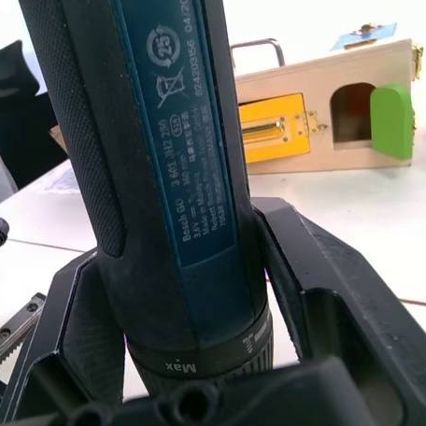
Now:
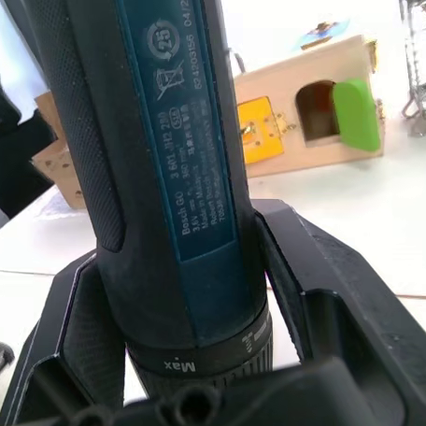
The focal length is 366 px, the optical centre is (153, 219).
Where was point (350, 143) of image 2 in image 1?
[380, 149]
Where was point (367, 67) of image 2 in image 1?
[410, 74]
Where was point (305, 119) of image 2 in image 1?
[334, 120]
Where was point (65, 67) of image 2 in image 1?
on the gripper
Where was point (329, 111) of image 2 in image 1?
[362, 115]
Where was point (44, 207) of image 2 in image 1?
[56, 181]
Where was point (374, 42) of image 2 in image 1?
[419, 50]
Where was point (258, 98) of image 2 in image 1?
[292, 94]
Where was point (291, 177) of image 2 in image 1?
[315, 177]
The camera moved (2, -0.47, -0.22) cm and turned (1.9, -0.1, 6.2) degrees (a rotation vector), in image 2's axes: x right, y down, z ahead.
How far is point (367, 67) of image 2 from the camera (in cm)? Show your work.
In image 1: (410, 74)
Lens distortion: too large to triangulate
Depth: about 32.6 cm
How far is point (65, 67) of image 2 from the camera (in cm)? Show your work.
In image 1: it moves with the camera, so can't triangulate
Depth: about 5.9 cm
